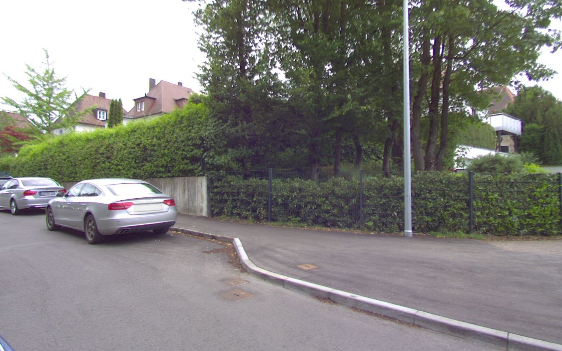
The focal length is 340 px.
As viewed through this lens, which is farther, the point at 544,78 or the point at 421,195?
the point at 544,78

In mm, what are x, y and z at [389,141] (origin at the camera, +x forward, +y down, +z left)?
(12754, -1210, -3988)

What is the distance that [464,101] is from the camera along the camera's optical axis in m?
13.9

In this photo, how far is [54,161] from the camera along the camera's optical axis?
1884 cm

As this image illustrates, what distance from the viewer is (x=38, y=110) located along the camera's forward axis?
104 ft

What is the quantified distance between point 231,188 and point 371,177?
4.24 metres

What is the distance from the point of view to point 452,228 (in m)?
8.29

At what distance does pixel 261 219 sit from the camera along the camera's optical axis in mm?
9677

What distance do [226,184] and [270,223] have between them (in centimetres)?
194

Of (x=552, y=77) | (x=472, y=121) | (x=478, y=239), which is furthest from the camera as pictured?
(x=472, y=121)

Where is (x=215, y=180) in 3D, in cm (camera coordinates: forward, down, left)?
(1074, 15, 207)

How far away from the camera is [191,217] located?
11.0 m

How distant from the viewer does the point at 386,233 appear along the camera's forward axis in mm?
8365

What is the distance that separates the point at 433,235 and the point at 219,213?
239 inches

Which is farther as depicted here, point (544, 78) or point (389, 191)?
point (544, 78)

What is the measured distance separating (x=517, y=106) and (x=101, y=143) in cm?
3773

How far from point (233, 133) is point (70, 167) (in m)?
12.1

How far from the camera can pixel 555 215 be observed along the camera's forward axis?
8.51 meters

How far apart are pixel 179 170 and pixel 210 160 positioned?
69.6 inches

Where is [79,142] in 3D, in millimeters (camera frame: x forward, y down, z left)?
(17557, -1642, 10467)

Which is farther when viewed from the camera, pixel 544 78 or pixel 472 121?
pixel 472 121

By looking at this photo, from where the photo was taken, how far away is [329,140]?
10958 mm

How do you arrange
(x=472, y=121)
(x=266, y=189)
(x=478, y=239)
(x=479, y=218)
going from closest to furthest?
(x=478, y=239) → (x=479, y=218) → (x=266, y=189) → (x=472, y=121)
